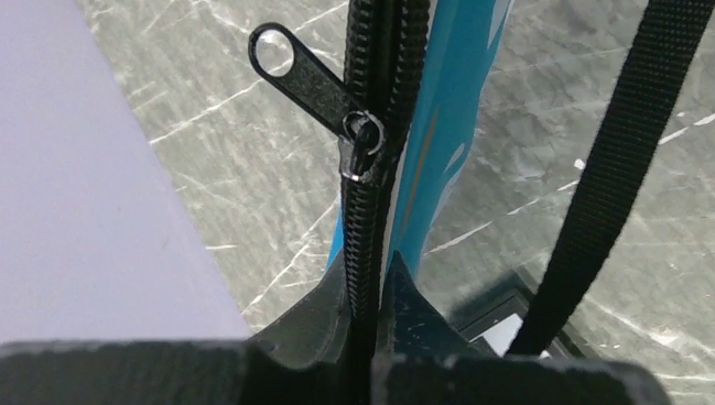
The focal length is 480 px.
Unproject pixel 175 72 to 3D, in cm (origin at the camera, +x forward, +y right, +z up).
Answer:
(53.5, -19.7, 14.2)

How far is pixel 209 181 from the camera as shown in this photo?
21.84 inches

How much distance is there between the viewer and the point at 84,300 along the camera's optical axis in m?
0.51

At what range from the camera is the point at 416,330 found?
0.09 metres

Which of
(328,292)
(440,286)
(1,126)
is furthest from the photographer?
(1,126)

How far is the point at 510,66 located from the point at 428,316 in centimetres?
24.6

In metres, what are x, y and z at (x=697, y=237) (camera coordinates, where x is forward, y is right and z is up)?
(0.253, 0.194, -0.020)

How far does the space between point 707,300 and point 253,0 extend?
1.351 ft

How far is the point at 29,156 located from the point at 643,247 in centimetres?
58.9

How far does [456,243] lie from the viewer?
14.23 inches

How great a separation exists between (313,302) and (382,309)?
0.050 ft

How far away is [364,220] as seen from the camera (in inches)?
3.43

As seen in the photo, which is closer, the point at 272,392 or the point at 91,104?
the point at 272,392

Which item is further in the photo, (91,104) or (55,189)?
(91,104)

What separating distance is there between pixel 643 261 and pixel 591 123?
90mm

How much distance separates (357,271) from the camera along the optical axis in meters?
0.09

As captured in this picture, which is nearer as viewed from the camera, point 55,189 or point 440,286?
point 440,286

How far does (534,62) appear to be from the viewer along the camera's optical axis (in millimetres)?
285

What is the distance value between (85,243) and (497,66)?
46.5cm

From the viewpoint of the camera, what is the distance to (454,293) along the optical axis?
1.234ft

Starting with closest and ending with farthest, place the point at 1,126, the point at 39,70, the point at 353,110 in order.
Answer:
the point at 353,110
the point at 1,126
the point at 39,70

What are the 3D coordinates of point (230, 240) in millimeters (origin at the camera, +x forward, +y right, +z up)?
(564, -145, -44)

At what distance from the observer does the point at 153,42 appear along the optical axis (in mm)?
545
